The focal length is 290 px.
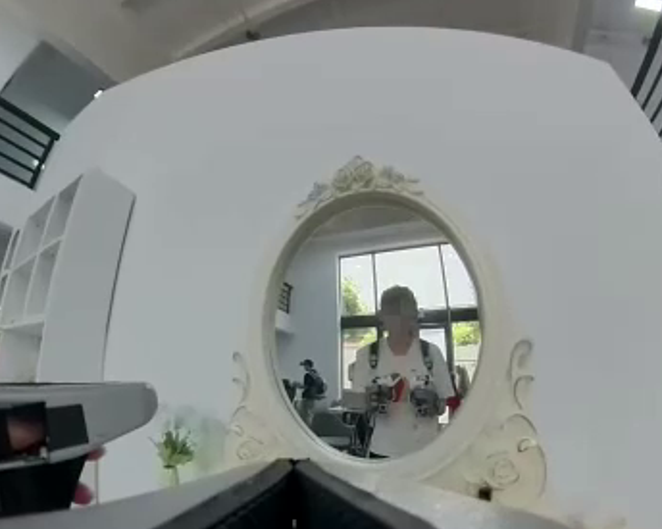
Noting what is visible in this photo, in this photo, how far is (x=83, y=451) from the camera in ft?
0.273

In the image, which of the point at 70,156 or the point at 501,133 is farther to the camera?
the point at 70,156

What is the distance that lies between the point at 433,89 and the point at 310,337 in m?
0.771

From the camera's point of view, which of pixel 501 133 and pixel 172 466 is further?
pixel 501 133

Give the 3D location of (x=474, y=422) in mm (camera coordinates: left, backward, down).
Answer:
(-257, -434, 261)

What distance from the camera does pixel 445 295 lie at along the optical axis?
585mm

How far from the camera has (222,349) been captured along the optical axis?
2.139 ft

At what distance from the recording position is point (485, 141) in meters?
0.672

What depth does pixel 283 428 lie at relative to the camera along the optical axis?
52.6 cm

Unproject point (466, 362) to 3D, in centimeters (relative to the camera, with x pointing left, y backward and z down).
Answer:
(-26.4, -51.4, 17.9)

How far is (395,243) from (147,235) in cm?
86.4

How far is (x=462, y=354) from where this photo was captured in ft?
1.718

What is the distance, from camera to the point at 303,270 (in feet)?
2.333

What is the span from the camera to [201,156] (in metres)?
1.001

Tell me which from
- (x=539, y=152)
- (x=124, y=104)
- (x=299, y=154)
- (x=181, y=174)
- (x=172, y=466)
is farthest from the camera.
(x=124, y=104)

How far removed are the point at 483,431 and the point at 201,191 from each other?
1012 millimetres

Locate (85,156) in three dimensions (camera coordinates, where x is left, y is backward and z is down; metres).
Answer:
(1.660, -1.599, -0.834)

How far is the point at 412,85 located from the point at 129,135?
146.7cm

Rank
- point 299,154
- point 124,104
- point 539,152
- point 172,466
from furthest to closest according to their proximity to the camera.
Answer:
point 124,104 > point 299,154 > point 539,152 > point 172,466

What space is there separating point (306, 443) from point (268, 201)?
61.7 cm

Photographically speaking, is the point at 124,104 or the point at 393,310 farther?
the point at 124,104

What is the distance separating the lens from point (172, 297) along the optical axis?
78.5 cm

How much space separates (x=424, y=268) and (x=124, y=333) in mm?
948
